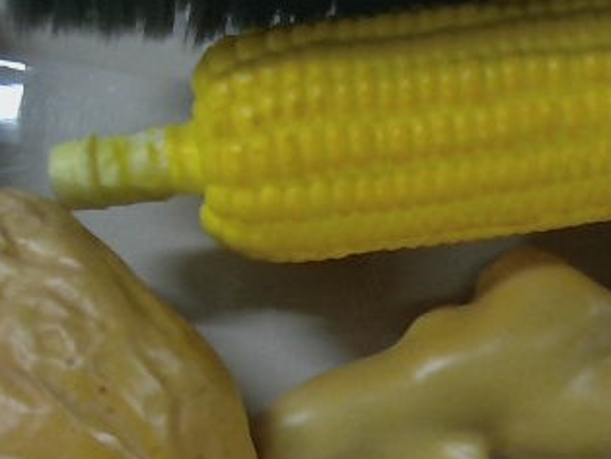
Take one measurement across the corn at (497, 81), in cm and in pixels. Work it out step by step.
Physical size ≈ 4.6 cm
Endpoints: (487, 0), (517, 231)
Size in the image = √((517 − 487)² + (231 − 0)²) = 233 px
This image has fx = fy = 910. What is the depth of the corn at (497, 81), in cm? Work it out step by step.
Depth = focal length × physical size ÷ size in the image = 910 × 4.6 ÷ 233 = 18.0 cm
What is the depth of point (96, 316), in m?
0.165
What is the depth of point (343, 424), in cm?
18.3
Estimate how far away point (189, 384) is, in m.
0.165
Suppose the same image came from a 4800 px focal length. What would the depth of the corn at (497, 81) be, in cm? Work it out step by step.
Depth = focal length × physical size ÷ size in the image = 4800 × 4.6 ÷ 233 = 94.8 cm
